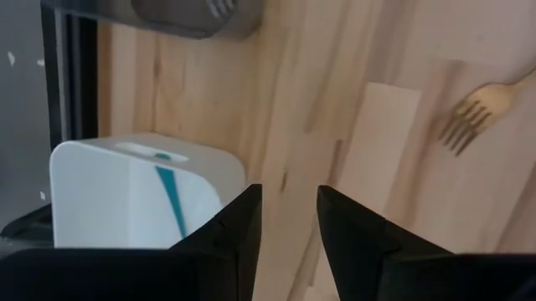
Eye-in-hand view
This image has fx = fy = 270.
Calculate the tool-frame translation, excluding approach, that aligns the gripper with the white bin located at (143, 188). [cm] Aligning the claw with the white bin located at (143, 188) in gripper coordinates takes 14.3 centimetres to the left and 7.6 centimetres down.
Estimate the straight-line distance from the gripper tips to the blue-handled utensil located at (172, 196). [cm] Something like 20.4 centimetres.
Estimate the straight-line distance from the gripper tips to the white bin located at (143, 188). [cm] Something like 22.5 centimetres.
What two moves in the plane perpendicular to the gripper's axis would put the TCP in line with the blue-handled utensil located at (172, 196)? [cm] Move the gripper 11.1 centimetres to the left and 8.2 centimetres down.
